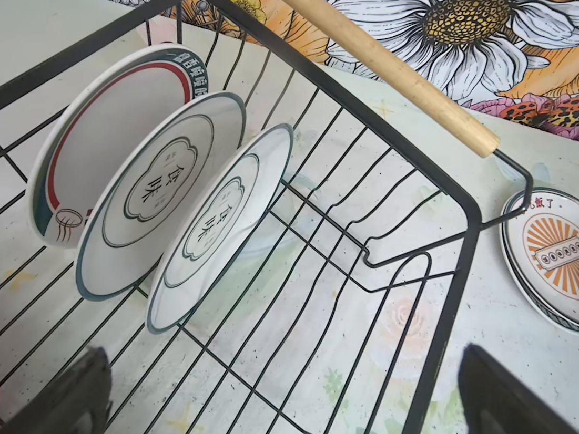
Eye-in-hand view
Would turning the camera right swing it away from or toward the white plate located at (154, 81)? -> away from
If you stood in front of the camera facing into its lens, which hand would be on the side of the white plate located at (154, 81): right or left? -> right
